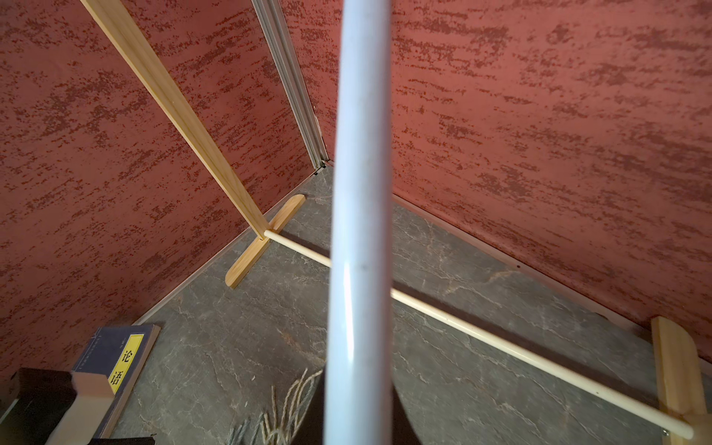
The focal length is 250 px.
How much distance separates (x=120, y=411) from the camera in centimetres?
36.9

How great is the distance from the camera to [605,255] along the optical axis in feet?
0.99

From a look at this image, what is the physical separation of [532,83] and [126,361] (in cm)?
66.0

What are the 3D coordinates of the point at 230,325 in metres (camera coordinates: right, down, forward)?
(-0.203, 0.166, 0.418)

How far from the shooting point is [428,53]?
0.989ft

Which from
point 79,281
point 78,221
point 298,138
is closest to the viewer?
point 78,221

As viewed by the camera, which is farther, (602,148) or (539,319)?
(539,319)

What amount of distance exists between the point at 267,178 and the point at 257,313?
301 mm

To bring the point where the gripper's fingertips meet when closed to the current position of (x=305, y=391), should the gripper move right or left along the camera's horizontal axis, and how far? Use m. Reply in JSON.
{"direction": "left", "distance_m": 0.064}

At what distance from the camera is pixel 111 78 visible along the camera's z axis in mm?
347

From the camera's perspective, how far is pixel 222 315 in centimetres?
43.1

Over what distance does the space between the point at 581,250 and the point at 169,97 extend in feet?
1.79

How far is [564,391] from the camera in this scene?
28.6 cm

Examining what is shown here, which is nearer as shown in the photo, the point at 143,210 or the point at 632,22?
the point at 632,22

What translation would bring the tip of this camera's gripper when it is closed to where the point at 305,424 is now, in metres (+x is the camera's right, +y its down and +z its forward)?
(-0.012, -0.003, -0.033)

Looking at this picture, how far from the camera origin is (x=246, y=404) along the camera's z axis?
1.127ft

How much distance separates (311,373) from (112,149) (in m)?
0.43

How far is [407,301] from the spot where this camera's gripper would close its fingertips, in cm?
28.6

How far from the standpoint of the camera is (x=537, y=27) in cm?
21.9

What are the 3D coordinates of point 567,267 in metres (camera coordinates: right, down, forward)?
(0.306, 0.064, 0.353)

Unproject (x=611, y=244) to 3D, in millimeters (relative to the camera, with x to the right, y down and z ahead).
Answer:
(303, 29, 290)

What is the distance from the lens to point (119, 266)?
453 mm

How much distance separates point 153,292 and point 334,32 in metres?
0.58

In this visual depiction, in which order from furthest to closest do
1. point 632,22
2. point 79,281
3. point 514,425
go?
point 79,281 → point 514,425 → point 632,22

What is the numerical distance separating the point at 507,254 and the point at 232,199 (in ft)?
1.49

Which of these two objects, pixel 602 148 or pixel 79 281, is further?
pixel 79 281

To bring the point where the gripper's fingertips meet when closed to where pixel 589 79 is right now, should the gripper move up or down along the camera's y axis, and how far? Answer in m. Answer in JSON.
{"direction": "up", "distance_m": 0.163}
